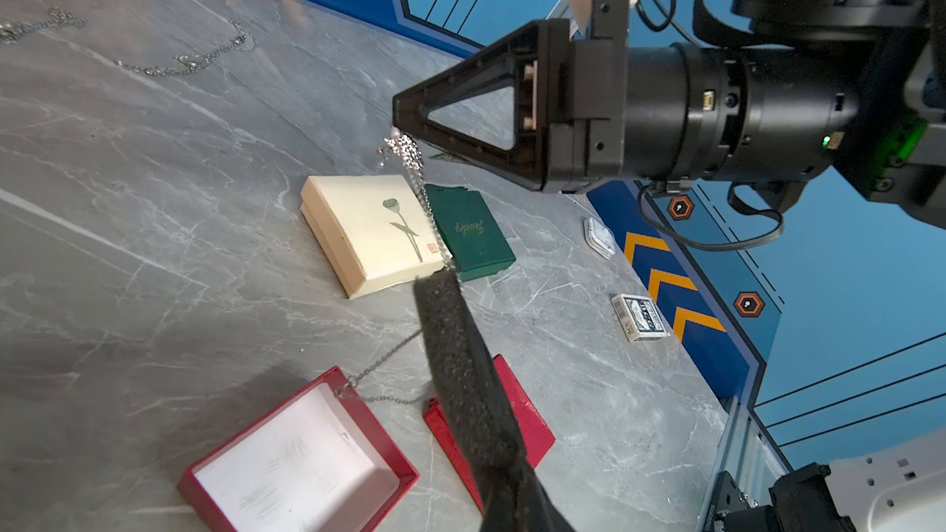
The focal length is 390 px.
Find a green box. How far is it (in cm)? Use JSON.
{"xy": [469, 230], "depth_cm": 38.1}
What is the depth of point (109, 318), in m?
0.203
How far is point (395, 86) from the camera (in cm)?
49.4
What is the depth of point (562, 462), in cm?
36.0
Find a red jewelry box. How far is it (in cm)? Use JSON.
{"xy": [299, 487], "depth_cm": 22.0}
